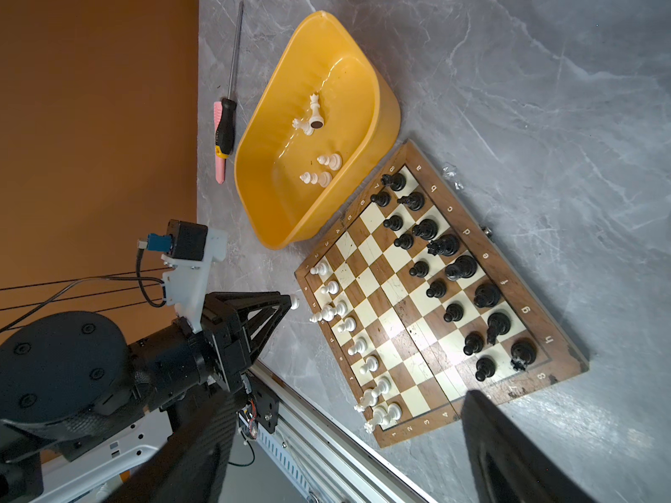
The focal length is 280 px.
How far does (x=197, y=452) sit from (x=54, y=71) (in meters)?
0.713

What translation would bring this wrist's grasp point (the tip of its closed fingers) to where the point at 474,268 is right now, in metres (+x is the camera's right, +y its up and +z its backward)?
(0.121, 0.034, -0.151)

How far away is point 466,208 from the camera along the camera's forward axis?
0.861 ft

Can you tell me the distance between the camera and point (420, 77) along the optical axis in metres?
0.285

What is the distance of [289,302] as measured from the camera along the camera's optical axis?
0.341m

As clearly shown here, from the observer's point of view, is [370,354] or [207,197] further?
[207,197]

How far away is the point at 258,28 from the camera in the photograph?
18.03 inches

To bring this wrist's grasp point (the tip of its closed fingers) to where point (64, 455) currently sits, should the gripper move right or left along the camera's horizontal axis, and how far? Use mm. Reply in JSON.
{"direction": "left", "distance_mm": 188}

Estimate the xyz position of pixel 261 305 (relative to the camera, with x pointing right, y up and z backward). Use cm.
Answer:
(-7.9, -5.4, -30.9)

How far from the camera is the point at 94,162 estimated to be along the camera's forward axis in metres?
0.572

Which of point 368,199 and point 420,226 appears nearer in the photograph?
point 420,226

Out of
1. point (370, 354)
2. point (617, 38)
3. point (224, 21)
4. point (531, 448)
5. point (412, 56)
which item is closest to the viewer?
point (531, 448)

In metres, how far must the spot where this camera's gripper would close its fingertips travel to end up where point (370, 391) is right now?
0.259

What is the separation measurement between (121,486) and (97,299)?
0.740 m

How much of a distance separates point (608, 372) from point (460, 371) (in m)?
0.109

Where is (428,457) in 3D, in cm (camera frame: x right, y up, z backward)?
(10.5, -21.6, -31.9)

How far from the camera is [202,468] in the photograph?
0.080 m

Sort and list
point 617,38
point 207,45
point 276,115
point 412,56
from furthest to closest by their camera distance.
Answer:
point 207,45, point 276,115, point 412,56, point 617,38

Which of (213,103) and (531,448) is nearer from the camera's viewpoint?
(531,448)

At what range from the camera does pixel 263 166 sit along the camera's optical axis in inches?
17.37

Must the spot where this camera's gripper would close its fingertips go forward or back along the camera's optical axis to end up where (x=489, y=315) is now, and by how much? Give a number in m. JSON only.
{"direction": "forward", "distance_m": 0.153}

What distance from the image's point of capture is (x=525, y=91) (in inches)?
8.91

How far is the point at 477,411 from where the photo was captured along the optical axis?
0.277 feet

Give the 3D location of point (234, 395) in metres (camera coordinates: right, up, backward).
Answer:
(-0.185, -0.248, -0.537)

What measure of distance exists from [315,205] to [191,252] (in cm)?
12.9

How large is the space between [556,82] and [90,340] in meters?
0.367

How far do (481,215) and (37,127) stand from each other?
72.2cm
